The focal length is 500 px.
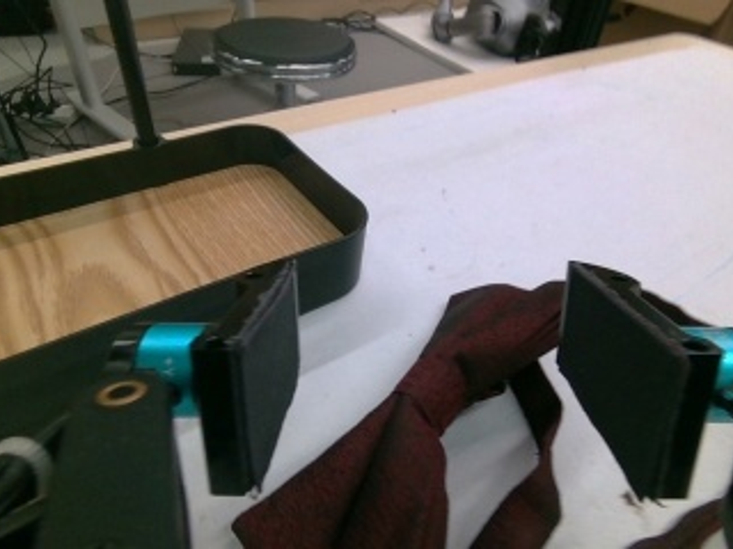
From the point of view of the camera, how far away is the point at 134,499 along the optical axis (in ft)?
0.164

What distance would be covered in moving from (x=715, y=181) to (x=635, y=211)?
0.247ft

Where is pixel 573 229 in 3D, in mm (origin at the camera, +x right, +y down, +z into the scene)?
(103, -22, 242)

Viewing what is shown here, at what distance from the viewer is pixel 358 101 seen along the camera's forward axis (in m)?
0.366

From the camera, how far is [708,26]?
5.063ft

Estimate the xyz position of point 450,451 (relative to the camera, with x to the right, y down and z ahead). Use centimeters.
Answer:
(2.6, 5.5, 15.2)

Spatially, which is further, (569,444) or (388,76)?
(388,76)

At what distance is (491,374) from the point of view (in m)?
0.145

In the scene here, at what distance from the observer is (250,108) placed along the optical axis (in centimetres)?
176.5

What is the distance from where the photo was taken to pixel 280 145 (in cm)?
23.4

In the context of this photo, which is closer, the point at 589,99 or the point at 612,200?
the point at 612,200

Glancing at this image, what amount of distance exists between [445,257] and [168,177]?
0.429 ft

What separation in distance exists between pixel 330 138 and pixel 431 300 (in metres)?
0.141

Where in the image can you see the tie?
(447, 401)

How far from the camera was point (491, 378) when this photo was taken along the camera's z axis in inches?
5.77

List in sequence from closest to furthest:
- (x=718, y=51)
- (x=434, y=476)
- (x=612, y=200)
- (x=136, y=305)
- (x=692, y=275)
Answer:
(x=434, y=476) < (x=136, y=305) < (x=692, y=275) < (x=612, y=200) < (x=718, y=51)

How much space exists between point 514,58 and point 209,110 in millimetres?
1375

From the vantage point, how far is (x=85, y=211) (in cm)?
21.2
